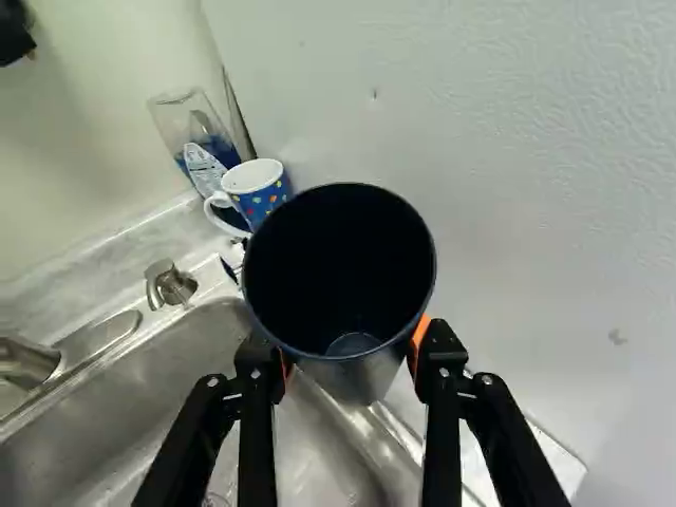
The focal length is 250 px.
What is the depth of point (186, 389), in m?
0.44
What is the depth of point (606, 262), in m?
0.14
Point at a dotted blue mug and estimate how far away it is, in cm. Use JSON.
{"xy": [257, 185], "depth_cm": 34.9}
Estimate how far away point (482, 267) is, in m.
0.20
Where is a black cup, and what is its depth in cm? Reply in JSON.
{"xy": [341, 259], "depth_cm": 15.4}
